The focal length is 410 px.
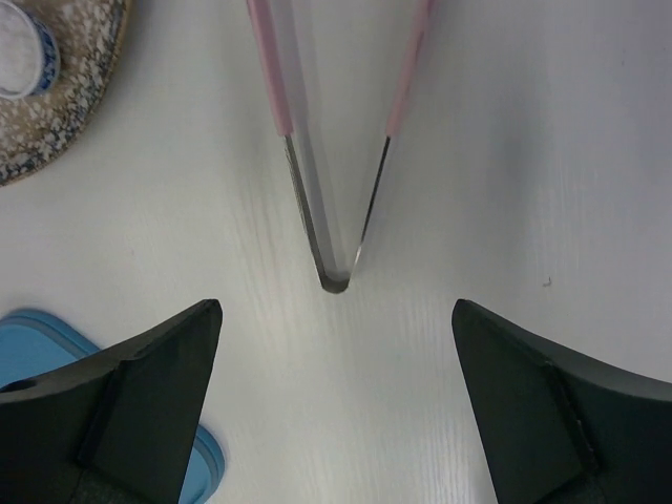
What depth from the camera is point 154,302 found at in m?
0.253

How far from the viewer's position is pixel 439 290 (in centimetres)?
22.1

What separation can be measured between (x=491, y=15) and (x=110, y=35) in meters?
0.173

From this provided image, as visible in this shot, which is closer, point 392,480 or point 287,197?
point 287,197

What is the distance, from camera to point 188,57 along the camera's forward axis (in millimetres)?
205

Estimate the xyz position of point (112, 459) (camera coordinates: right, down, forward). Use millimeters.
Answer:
(-45, 40, 80)

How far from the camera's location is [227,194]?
8.81 inches

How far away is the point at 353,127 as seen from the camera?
202 millimetres

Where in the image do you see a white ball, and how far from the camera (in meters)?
(19, 47), 0.183 meters

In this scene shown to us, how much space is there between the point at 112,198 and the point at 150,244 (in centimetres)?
3.3

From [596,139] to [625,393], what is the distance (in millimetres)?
159

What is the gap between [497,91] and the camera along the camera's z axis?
0.187 metres

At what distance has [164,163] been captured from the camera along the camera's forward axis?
224 mm

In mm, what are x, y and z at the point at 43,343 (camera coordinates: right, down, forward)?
(-194, 57, 266)

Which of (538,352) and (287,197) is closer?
(538,352)

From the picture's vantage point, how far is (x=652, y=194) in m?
0.190

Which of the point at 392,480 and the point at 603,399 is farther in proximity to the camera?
the point at 392,480

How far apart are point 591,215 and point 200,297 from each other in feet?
0.709
